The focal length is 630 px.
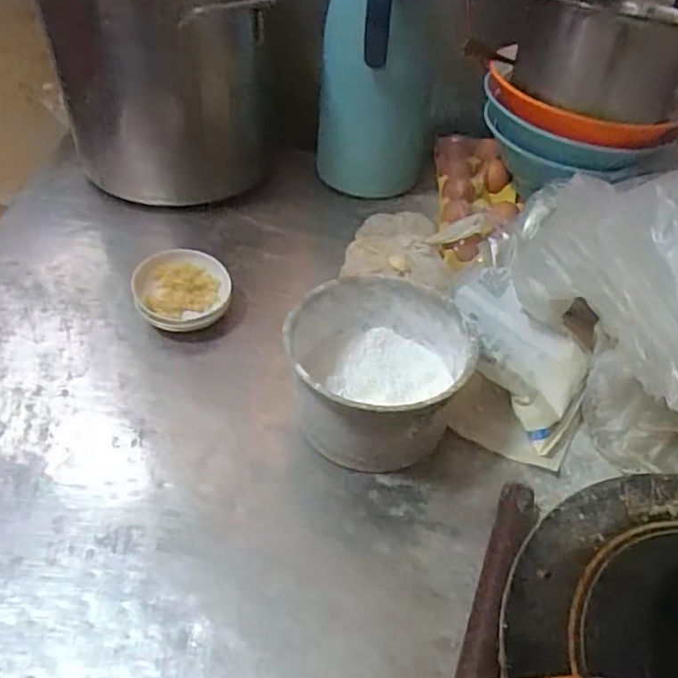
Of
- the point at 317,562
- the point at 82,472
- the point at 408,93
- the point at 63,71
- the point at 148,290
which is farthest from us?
the point at 408,93

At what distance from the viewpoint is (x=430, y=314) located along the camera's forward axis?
566mm

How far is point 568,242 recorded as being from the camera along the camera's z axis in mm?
512

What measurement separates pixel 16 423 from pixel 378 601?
13.26 inches

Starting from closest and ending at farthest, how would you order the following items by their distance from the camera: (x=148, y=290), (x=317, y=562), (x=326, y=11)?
(x=317, y=562) → (x=148, y=290) → (x=326, y=11)

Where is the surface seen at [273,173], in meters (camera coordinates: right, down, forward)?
(-0.081, -0.208, 0.809)

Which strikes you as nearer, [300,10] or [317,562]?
[317,562]

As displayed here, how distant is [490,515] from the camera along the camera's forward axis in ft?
1.613

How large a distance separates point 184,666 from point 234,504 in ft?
0.402

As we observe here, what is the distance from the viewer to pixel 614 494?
0.426m

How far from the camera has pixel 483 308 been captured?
592mm

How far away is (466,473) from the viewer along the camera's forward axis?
530mm

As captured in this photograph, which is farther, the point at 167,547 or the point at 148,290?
the point at 148,290

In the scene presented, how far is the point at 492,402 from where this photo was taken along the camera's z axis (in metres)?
0.596

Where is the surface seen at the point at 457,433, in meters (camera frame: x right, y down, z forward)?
(0.107, 0.085, 0.553)

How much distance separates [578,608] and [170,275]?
1.550ft

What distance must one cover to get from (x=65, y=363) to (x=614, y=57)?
61.8 centimetres

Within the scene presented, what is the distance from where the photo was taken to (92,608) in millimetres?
436

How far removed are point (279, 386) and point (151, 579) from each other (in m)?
0.208

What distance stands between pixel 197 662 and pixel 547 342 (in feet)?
1.295

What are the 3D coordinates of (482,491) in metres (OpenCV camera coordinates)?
(0.121, 0.129, 0.518)

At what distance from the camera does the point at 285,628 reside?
0.436 m
